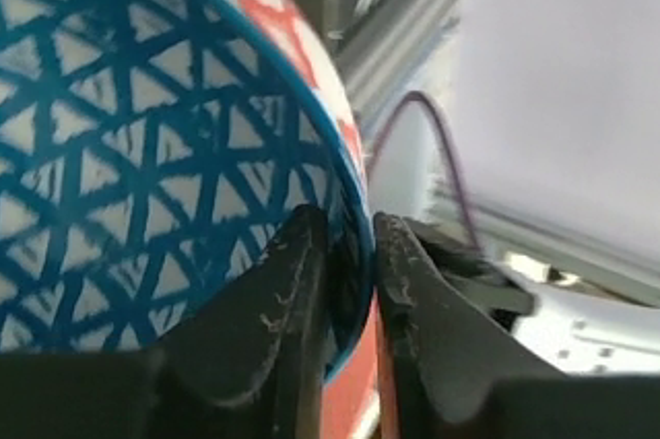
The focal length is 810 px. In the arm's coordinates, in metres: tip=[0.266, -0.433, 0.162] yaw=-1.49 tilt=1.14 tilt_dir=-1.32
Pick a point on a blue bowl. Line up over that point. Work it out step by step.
Blue bowl: at (69, 139)
Where the gripper would land: (100, 127)
Error right in the image ≈ -0.002 m
Error up in the image ≈ -0.005 m
Image right, in the arm's axes = (cos(yaw), sin(yaw)) = (cos(-1.49), sin(-1.49)) = (0.081, -0.997)
Image up, in the arm's axes = (-sin(yaw), cos(yaw)) = (0.997, 0.081)
Move = error right · image right + error up · image up = -0.002 · (0.081, -0.997) + (-0.005) · (0.997, 0.081) = (-0.005, 0.002) m
Target = tip + move = (0.266, -0.433) + (-0.005, 0.002) = (0.261, -0.431) m
Length of the move = √((-0.005)² + 0.002²) = 0.005 m
Lined up already (within 0.02 m)? 0.005 < 0.02, so yes
